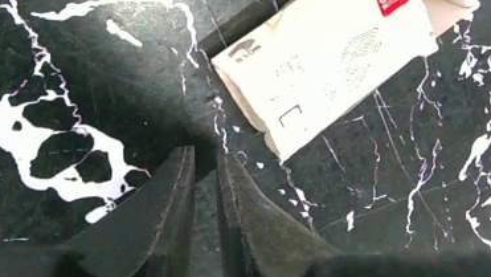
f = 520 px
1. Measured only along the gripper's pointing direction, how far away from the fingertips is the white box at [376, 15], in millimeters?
21
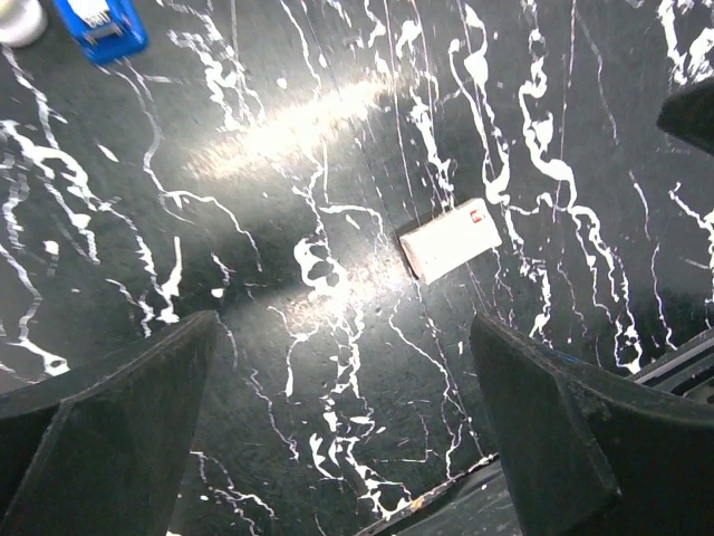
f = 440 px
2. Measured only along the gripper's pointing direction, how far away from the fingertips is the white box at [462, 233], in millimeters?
106
